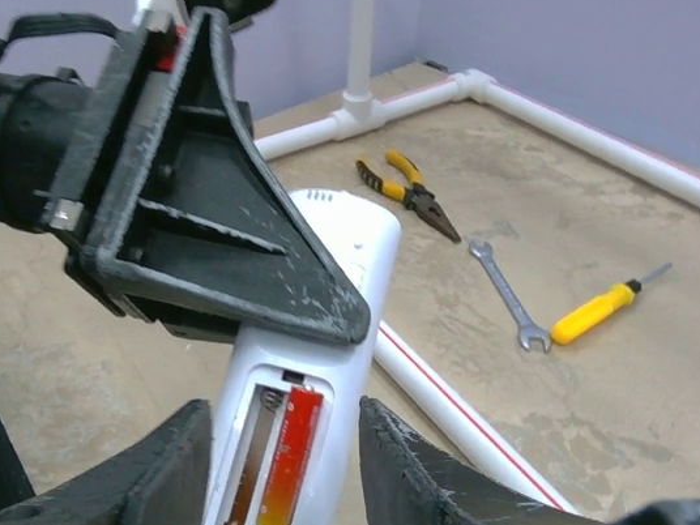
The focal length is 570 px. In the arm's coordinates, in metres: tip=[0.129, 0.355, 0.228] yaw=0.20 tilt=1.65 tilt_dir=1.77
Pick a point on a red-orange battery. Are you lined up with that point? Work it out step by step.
Red-orange battery: pixel (306, 398)
Spot straight below the gripper: (291, 465)
Gap right in the image ≈ 0.005 m
Gap up in the image ≈ 0.016 m
Image right, in the arm's axes = (cos(yaw), sin(yaw)) = (cos(0.20), sin(0.20)) = (0.980, 0.199)
Image up, in the arm's axes = (-sin(yaw), cos(yaw)) = (-0.199, 0.980)
Move = gap right × image right + gap up × image up = 0.005 × (0.980, 0.199) + 0.016 × (-0.199, 0.980) = (0.002, 0.017) m
Goal = tip + move = (0.129, 0.355) + (0.002, 0.017) = (0.131, 0.372) m
Length of the move = √(0.002² + 0.017²) = 0.017 m
Lined up (within 0.02 m)? 0.017 < 0.02, so yes
